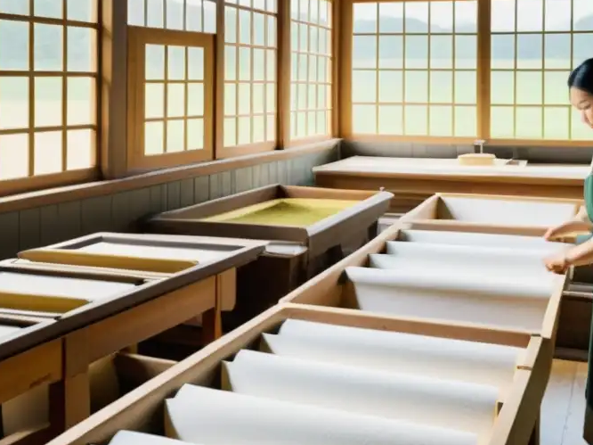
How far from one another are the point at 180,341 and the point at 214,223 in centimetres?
61

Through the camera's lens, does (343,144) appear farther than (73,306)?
Yes

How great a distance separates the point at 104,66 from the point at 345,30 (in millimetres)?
3644

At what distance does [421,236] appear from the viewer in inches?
131

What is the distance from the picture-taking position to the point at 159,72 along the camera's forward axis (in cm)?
459

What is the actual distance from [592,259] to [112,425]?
154 centimetres

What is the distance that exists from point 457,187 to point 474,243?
3.01m

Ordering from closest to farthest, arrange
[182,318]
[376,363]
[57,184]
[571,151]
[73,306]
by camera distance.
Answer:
1. [376,363]
2. [73,306]
3. [182,318]
4. [57,184]
5. [571,151]

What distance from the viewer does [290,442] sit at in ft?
5.00

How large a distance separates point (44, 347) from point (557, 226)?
1.82 metres

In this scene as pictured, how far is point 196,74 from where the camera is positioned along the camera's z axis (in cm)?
500

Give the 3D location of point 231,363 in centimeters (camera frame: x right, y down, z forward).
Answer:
(-14, 30, 186)

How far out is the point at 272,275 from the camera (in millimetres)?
3838

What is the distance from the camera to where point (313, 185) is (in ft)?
22.0

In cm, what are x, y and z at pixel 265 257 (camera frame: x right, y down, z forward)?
(-14, 15, 383)

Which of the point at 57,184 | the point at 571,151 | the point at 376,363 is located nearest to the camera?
the point at 376,363

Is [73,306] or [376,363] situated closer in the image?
[376,363]

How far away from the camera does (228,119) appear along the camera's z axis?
5.49 m

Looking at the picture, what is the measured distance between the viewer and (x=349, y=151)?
7.44 meters

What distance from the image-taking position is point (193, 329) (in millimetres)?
3807

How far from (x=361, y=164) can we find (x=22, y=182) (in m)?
3.49

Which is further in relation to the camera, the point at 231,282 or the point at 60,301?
the point at 231,282

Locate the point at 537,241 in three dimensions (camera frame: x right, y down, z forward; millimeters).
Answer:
(907, 70, 3201)
